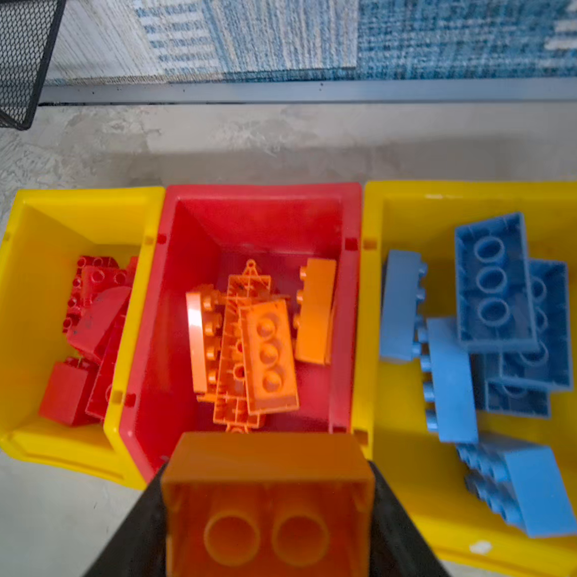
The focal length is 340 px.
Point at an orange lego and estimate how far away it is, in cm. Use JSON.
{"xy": [228, 486], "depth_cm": 6.4}
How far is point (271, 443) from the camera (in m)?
0.074
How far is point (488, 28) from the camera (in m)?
0.256
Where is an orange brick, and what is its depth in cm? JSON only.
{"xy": [315, 298], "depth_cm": 22.2}
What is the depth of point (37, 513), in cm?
27.3
